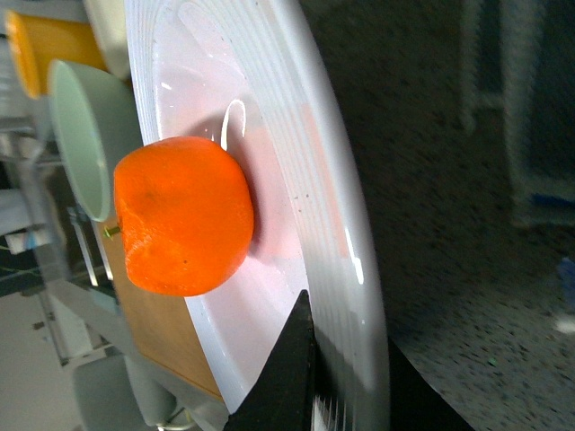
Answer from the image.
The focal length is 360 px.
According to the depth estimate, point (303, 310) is 8.9 cm from the camera.
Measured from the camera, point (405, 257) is 15.4 cm away.
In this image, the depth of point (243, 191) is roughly 15.8 cm.
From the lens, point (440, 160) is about 13.0 cm away.
